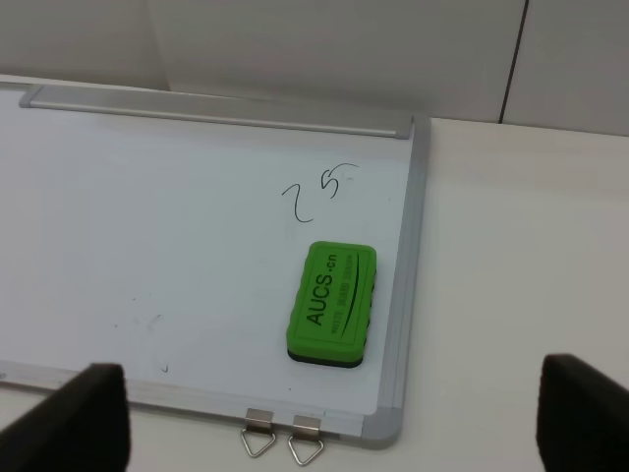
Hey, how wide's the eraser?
approx. 5.7 cm
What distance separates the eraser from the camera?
approx. 44.8 cm
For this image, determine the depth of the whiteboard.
approx. 56.7 cm
